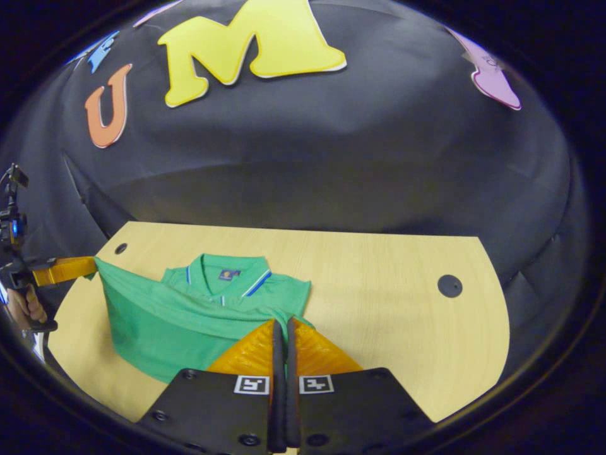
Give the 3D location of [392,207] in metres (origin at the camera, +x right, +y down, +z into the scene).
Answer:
(0.175, -0.044, 0.368)

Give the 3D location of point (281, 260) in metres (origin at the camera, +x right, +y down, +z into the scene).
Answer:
(-0.040, 0.072, 0.388)

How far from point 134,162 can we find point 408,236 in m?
0.712

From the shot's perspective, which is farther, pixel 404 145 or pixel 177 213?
pixel 177 213

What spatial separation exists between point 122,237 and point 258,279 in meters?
0.579

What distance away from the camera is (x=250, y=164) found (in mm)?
352

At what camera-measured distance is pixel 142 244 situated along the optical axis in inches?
17.98

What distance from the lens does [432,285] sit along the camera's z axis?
0.292 meters

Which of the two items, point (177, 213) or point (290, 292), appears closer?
point (290, 292)

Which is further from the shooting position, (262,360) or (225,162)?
(225,162)

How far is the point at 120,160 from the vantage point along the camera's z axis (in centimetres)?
36.8

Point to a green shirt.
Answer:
(181, 316)

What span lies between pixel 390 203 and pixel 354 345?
285 millimetres

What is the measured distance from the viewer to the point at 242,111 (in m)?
0.279

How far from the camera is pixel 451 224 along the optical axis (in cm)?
36.2

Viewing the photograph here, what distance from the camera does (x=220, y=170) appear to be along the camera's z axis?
14.56 inches

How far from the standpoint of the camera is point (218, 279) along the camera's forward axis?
0.353 meters
